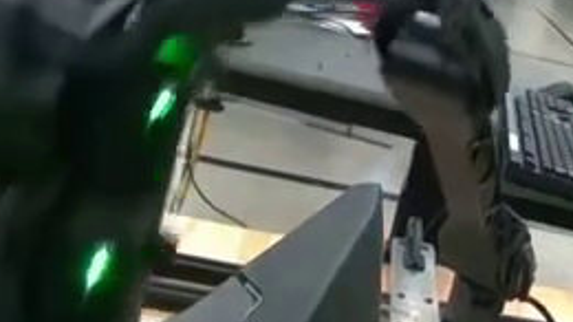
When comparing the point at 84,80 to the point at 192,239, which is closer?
the point at 84,80

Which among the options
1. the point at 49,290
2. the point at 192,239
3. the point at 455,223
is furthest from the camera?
the point at 192,239

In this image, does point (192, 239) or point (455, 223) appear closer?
point (455, 223)

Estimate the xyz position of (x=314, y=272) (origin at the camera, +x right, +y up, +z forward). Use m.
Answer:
(0.003, -0.012, 0.078)

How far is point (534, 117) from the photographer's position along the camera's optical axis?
3.833 feet

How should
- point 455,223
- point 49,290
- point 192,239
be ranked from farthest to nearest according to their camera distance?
point 192,239
point 455,223
point 49,290

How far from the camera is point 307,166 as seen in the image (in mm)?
3103

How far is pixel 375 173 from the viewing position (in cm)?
316.4

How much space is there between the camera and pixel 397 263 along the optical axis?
81.6 centimetres

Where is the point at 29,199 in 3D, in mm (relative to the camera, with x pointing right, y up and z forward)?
(-79, -11, 248)

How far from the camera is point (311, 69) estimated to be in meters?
1.04

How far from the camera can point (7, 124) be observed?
0.731 feet

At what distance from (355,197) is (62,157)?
165 mm

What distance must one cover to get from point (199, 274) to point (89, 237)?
51.6cm

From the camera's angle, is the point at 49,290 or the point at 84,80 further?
the point at 49,290

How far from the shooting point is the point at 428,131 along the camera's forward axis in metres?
0.51

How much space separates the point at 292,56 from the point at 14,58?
874 millimetres

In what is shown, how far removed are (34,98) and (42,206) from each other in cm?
4.2

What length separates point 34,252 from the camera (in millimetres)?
255

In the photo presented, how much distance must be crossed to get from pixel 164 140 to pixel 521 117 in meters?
0.99

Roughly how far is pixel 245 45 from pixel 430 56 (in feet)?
2.17

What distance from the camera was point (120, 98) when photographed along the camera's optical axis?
24.4 cm

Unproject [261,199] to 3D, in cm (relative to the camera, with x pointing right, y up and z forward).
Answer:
(-8.0, -13.9, 277.9)
